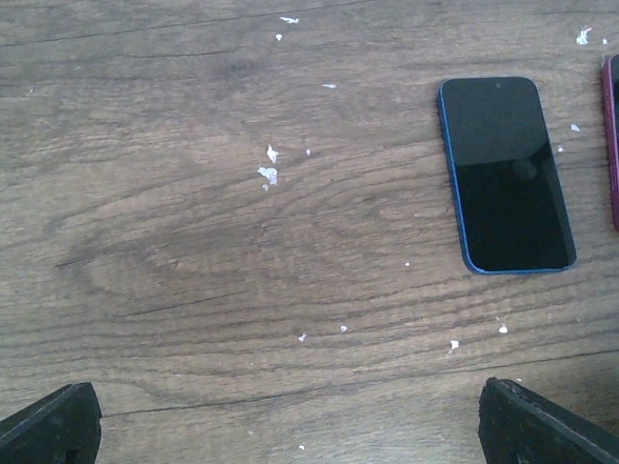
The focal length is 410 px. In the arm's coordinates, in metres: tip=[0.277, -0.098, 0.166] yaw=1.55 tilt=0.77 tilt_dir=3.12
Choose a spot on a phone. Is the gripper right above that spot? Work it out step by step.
Phone: at (510, 202)
Spot straight below the gripper: (289, 402)
Gap right in the picture ≈ 0.149 m
Gap up in the picture ≈ 0.124 m
Picture right, in the arm's axes = (cos(yaw), sin(yaw)) = (cos(1.55), sin(1.55)) = (0.021, 1.000)
Picture up, in the arm's axes = (-sin(yaw), cos(yaw)) = (-1.000, 0.021)
Move = gap right × picture right + gap up × picture up = 0.149 × (0.021, 1.000) + 0.124 × (-1.000, 0.021) = (-0.121, 0.152) m
Target = tip + move = (0.277, -0.098) + (-0.121, 0.152) = (0.156, 0.054) m
Length of the move = √((-0.121)² + 0.152²) = 0.194 m
Lined up (within 0.02 m)? 0.194 ≥ 0.02, so no
